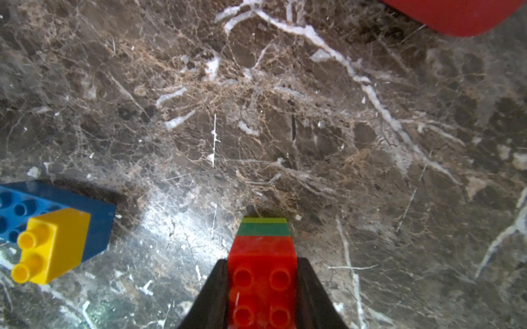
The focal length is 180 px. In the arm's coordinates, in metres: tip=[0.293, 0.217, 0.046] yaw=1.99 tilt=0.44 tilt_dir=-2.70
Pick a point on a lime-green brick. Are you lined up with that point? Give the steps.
Lime-green brick: at (264, 220)
Spot straight below the gripper: (264, 268)
Error right in the picture ≈ 0.000 m
Error up in the picture ≈ 0.014 m
Picture right, in the arm's axes = (cos(yaw), sin(yaw)) = (cos(1.99), sin(1.99)) = (-0.407, 0.913)
Picture up, in the arm's axes = (-sin(yaw), cos(yaw)) = (-0.913, -0.407)
Move = error right * picture right + error up * picture up = 0.000 * (-0.407, 0.913) + 0.014 * (-0.913, -0.407) = (-0.013, -0.006) m
Goal = tip + move = (0.293, 0.217) + (-0.013, -0.006) = (0.280, 0.211) m
Length of the move = sqrt((-0.013)^2 + (-0.006)^2) = 0.014 m
Lined up (within 0.02 m)? 0.014 < 0.02, so yes
